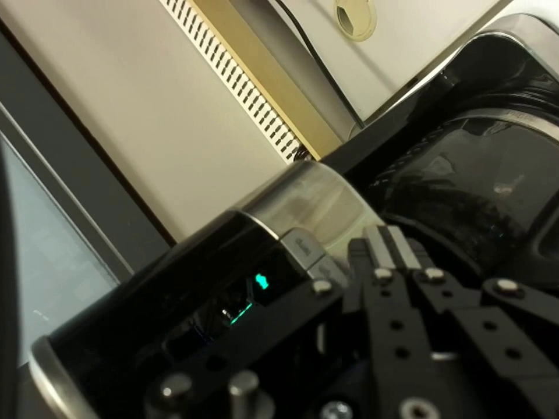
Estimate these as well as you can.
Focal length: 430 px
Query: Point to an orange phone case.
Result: I can't see the orange phone case here.
Query: Find a black panel. Give the pixel, then the depth in centimeters.
Result: column 164, row 296, 15.4 cm
